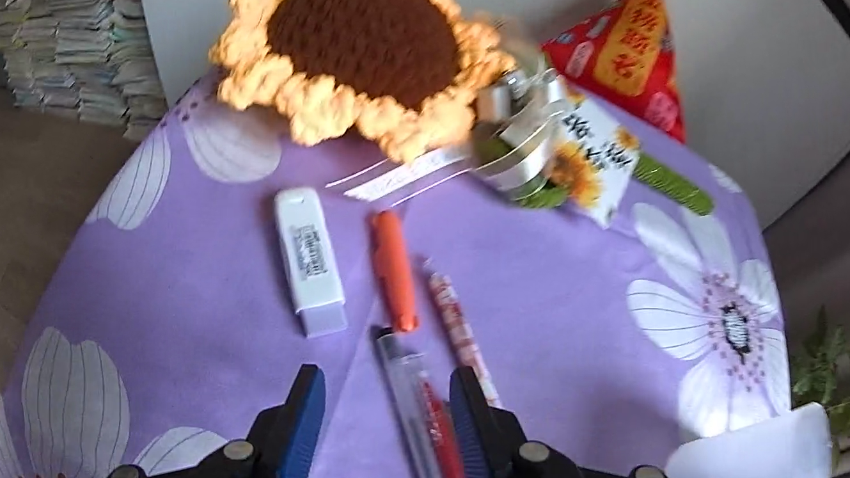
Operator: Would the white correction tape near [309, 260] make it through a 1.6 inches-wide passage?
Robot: yes
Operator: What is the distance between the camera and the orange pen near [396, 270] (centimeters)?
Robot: 19.1 centimeters
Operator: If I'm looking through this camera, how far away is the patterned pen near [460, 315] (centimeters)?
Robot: 18.8 centimeters
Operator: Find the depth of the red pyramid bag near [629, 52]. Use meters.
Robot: 0.320 meters
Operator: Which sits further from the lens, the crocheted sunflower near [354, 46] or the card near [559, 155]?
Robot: the card
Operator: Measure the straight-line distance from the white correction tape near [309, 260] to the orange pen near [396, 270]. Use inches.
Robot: 1.7 inches
